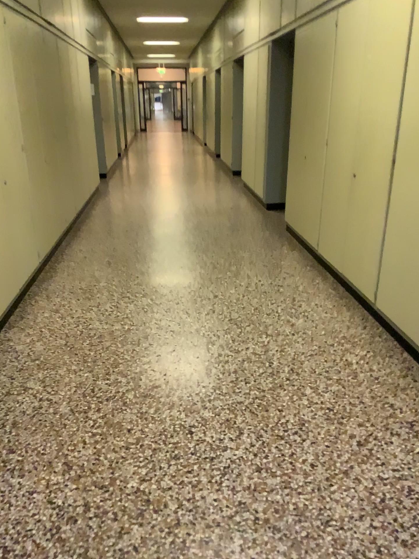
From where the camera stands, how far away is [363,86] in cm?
321

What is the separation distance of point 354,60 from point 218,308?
2.06 m

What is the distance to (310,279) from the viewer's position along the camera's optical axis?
405 centimetres

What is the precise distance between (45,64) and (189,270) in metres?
2.53

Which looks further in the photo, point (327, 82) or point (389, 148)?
point (327, 82)

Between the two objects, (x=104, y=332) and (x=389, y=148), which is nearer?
(x=389, y=148)

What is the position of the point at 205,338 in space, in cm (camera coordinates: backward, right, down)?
(-309, -3, 40)

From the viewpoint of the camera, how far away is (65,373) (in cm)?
271

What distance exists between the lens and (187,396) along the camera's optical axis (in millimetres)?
2512

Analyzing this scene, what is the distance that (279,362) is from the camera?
279 centimetres

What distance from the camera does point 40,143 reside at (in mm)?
4293

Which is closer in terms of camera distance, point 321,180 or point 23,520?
point 23,520

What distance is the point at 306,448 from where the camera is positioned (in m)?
2.11

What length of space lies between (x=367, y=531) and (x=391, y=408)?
0.78m

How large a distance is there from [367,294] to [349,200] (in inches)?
29.8

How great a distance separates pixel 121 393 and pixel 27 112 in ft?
8.97

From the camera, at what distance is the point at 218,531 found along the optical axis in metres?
1.73

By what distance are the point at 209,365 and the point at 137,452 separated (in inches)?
31.7

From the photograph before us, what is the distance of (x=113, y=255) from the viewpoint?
469cm

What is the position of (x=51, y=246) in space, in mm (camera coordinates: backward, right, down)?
(-4649, -1587, -329)

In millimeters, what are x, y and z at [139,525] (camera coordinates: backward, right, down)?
(-1753, -263, 924)

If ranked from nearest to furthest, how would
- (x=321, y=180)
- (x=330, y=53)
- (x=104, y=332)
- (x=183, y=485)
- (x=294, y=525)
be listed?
(x=294, y=525), (x=183, y=485), (x=104, y=332), (x=330, y=53), (x=321, y=180)

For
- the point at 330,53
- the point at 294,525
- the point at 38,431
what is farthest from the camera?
the point at 330,53
